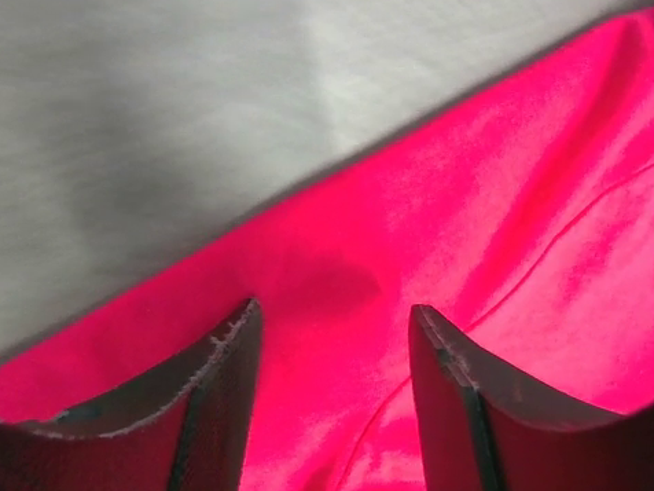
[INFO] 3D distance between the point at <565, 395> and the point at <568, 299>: 5.1 inches
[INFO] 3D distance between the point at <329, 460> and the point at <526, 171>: 4.3 inches
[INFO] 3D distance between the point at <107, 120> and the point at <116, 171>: 0.5 inches
